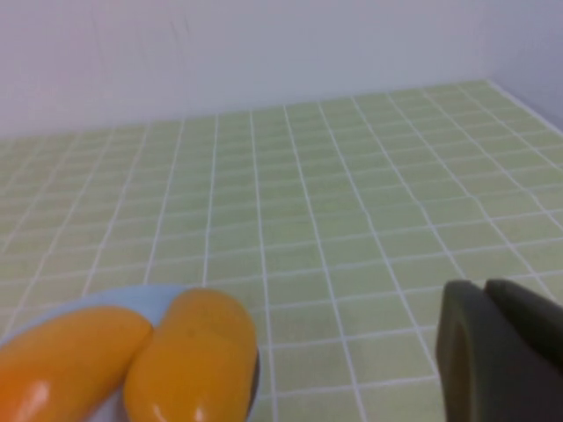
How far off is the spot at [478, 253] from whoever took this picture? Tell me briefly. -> Somewhere near 453 millimeters.
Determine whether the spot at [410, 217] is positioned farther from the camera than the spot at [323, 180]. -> No.
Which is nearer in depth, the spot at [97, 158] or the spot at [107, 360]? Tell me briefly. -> the spot at [107, 360]
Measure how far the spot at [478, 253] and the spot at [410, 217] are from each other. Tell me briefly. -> Looks like 83 millimeters.
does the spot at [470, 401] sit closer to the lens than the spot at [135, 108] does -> Yes.
